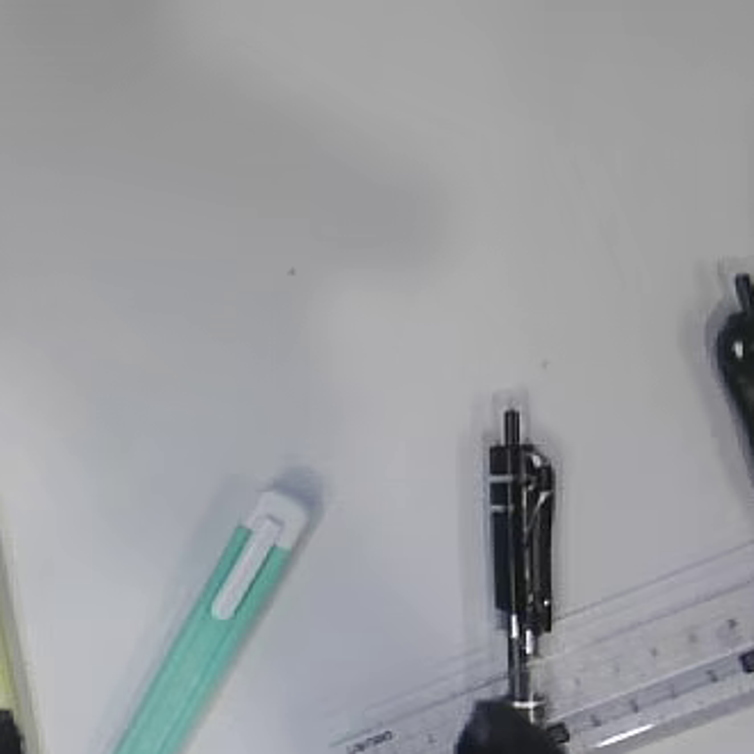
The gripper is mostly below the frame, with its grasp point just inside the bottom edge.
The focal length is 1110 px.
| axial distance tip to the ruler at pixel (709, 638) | 14 cm |
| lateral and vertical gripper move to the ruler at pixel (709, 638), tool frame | right by 12 cm, down by 7 cm |
